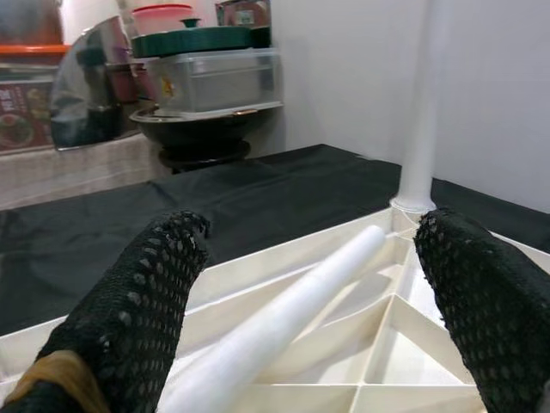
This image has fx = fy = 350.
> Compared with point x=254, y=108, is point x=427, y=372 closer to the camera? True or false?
true
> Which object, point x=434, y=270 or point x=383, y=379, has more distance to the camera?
point x=383, y=379
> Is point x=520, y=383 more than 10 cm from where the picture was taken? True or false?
false
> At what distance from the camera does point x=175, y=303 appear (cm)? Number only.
7.9
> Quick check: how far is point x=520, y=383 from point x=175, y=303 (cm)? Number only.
6.9
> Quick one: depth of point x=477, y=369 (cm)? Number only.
7.5
